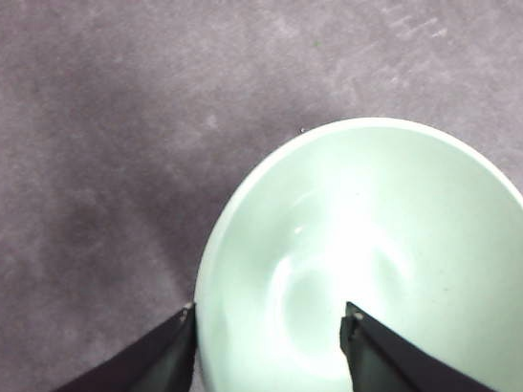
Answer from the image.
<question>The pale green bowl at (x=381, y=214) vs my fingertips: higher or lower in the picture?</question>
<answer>The pale green bowl at (x=381, y=214) is higher in the picture.</answer>
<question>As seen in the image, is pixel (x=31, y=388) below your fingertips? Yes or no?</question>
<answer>Yes.</answer>
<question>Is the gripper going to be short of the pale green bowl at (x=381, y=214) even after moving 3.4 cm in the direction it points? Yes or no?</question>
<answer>yes</answer>
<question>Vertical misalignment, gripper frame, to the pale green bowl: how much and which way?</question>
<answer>You need 0.6 cm up.</answer>
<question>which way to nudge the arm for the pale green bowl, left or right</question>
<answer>Confirmed: right.</answer>
